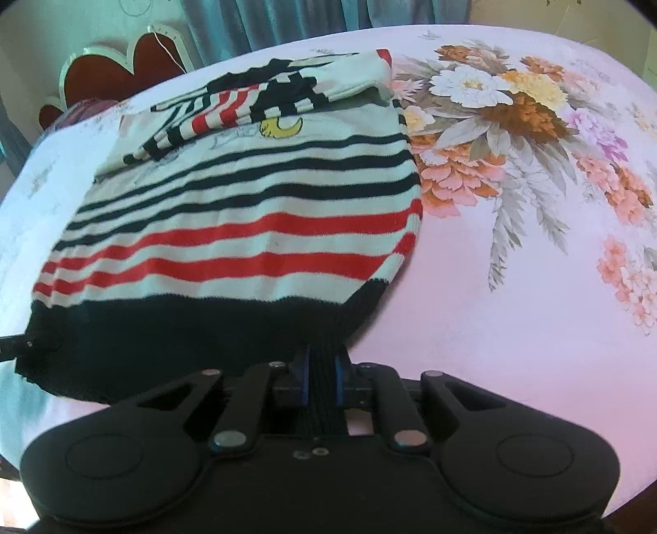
Please determine whether the spot at column 147, row 353 is closer to the camera than the spot at column 472, row 44. (Y/N)
Y
Next: the spot at column 424, row 54 or the spot at column 295, row 397, which is closer to the camera?
Going with the spot at column 295, row 397.
How far away from the viewer does the spot at column 320, row 252 sit? No need to be exact.
20cm or so.
What's the depth to the spot at column 293, row 239? No need to be exact.
That's 21cm.
The spot at column 386, row 231 — depth? No need to be exact.
20cm.
